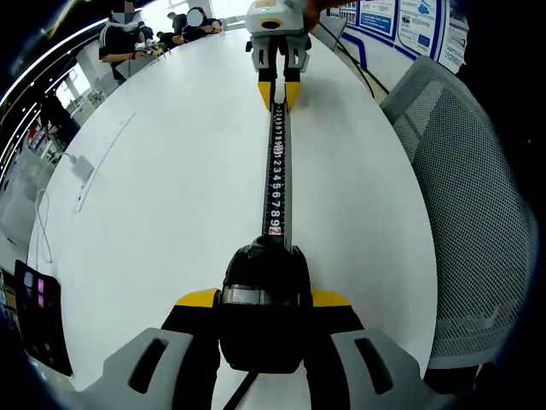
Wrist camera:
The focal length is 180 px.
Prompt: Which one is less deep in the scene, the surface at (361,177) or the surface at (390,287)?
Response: the surface at (390,287)

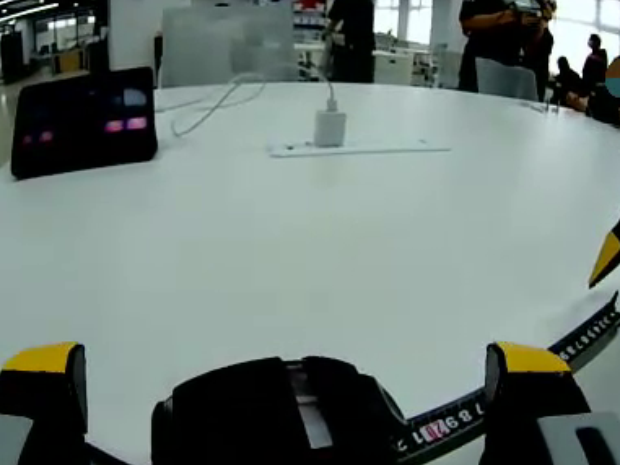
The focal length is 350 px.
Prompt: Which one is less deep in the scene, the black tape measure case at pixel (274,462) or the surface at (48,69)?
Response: the black tape measure case at pixel (274,462)

